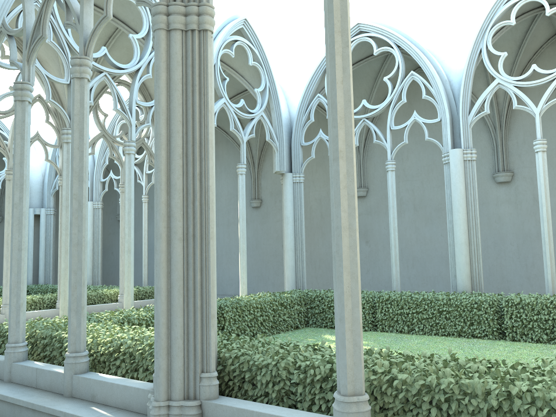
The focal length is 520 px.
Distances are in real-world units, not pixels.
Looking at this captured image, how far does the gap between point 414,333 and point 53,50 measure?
431 inches

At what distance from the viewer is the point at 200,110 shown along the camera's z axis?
4.60 m

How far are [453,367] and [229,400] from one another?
1826 millimetres

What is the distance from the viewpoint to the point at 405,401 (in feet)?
12.5

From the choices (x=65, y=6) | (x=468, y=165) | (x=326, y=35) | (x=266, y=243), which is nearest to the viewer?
(x=326, y=35)

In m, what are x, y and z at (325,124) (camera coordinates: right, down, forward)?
(1.73, -3.05, 18.75)

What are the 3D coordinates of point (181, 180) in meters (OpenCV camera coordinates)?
(-0.84, -0.24, 4.52)

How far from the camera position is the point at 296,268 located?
13945 millimetres

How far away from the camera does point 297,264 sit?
1397 centimetres

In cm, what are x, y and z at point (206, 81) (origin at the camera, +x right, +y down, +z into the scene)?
(-64, -114, 462)

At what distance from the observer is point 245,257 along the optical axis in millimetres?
12365

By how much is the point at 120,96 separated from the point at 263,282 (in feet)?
38.2

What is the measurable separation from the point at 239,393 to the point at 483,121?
1335cm

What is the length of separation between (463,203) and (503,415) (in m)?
8.47

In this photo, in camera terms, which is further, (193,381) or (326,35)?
(193,381)

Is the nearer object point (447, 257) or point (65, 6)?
point (65, 6)

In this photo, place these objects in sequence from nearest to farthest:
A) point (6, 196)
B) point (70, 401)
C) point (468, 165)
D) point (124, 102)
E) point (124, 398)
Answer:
point (124, 398)
point (70, 401)
point (124, 102)
point (468, 165)
point (6, 196)

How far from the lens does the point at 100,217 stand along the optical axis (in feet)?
64.2

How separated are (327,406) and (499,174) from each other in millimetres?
12496

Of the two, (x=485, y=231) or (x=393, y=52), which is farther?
(x=485, y=231)

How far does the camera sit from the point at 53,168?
21.7 meters

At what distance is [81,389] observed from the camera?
17.5 feet

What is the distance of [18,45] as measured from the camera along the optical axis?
13.0m
